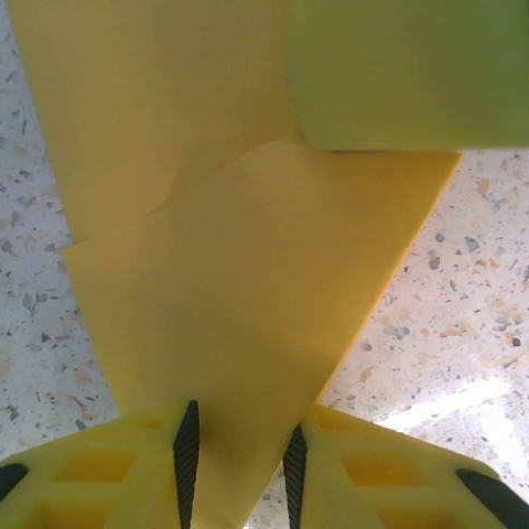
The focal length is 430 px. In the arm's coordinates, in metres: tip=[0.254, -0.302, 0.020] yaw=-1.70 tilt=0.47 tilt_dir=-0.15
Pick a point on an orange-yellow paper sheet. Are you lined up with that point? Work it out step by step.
Orange-yellow paper sheet: at (228, 300)
Going straight down, the gripper lands at: (240, 410)
Offset right in the picture ≈ -0.002 m
Offset up in the picture ≈ 0.026 m
Picture right, in the arm's axes = (cos(yaw), sin(yaw)) = (cos(-1.70), sin(-1.70)) = (-0.129, -0.992)
Picture up, in the arm's axes = (-sin(yaw), cos(yaw)) = (0.992, -0.129)
Move = offset right * picture right + offset up * picture up = -0.002 * (-0.129, -0.992) + 0.026 * (0.992, -0.129) = (0.026, -0.001) m
Target = tip + move = (0.254, -0.302) + (0.026, -0.001) = (0.280, -0.303) m
Length of the move = sqrt(0.026^2 + (-0.001)^2) = 0.026 m
Lined up (within 0.02 m)? 0.026 >= 0.02, so no
